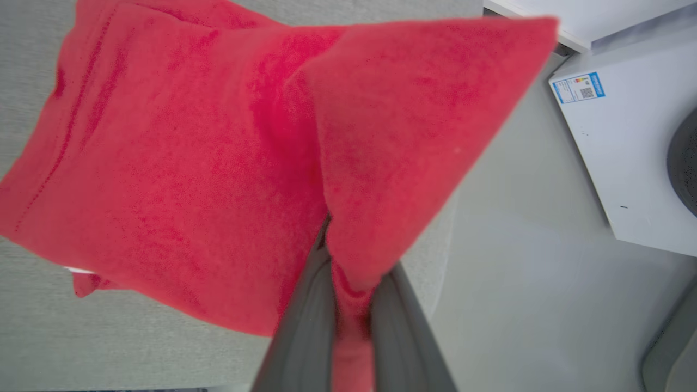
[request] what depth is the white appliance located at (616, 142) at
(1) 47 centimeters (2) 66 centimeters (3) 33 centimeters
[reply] (2)
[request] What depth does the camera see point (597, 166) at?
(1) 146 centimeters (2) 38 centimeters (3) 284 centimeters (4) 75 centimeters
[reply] (4)
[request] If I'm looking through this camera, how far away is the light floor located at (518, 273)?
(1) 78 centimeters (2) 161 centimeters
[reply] (1)
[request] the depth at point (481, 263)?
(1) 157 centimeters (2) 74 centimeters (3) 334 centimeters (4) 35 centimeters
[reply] (2)
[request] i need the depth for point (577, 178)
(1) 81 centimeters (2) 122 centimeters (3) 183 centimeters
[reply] (1)
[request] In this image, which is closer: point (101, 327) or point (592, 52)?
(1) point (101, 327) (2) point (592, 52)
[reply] (1)
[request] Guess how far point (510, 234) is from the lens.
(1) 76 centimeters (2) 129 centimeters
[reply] (1)
